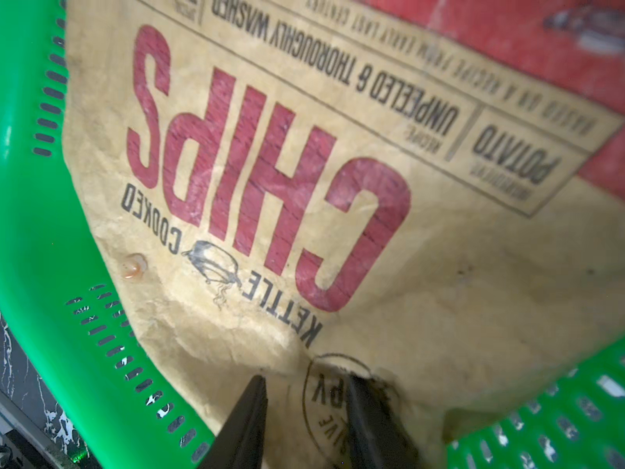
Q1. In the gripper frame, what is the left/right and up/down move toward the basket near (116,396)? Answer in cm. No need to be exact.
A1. Left by 8 cm, down by 2 cm

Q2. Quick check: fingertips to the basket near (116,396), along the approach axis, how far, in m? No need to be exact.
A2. 0.01 m

